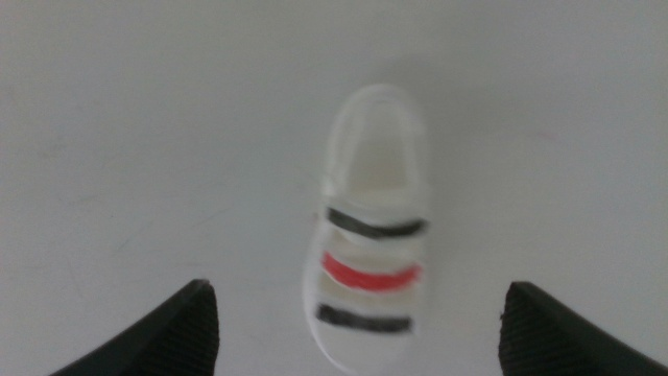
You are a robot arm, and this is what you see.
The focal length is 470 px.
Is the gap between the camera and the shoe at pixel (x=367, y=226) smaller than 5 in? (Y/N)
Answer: N
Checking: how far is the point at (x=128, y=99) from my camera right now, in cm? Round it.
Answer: approximately 24 cm
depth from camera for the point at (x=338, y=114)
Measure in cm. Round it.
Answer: approximately 24 cm
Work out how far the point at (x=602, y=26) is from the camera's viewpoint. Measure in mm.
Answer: approximately 242 mm
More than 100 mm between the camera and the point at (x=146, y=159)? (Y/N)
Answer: Y
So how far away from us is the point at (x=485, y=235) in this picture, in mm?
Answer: approximately 238 mm
